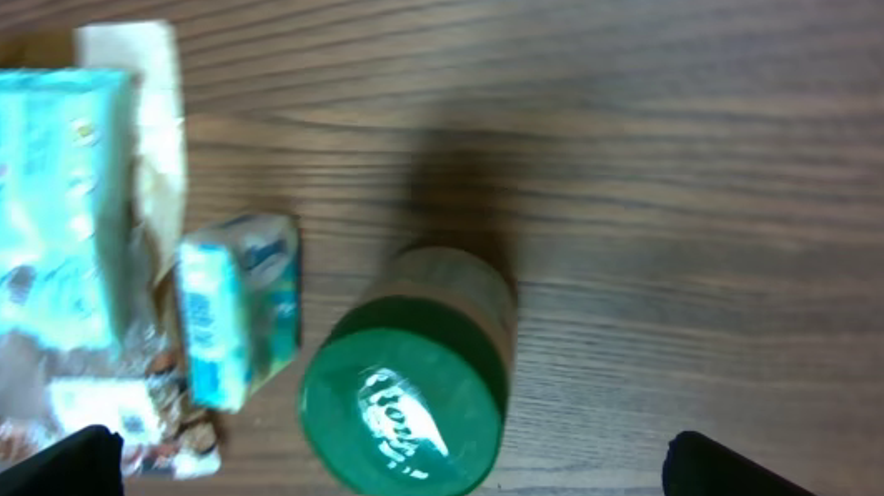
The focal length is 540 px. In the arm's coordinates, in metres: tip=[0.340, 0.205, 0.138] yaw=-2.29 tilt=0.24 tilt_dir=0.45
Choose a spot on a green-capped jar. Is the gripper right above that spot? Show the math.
Green-capped jar: pixel (408, 372)
Spot straight below the gripper: (484, 232)
Gap right in the picture ≈ -0.013 m
Gap up in the picture ≈ -0.020 m
Picture right, in the arm's axes = (cos(yaw), sin(yaw)) = (cos(-2.29), sin(-2.29)) = (-0.659, -0.752)
Picture up, in the arm's axes = (-sin(yaw), cos(yaw)) = (0.752, -0.659)
Move = gap right × picture right + gap up × picture up = -0.013 × (-0.659, -0.752) + (-0.020) × (0.752, -0.659) = (-0.006, 0.023) m
Target = tip + move = (0.340, 0.205) + (-0.006, 0.023) = (0.334, 0.228) m
Distance to move = √((-0.006)² + 0.023²) = 0.024 m
Lined up (within 0.02 m)? 0.024 ≥ 0.02, so no
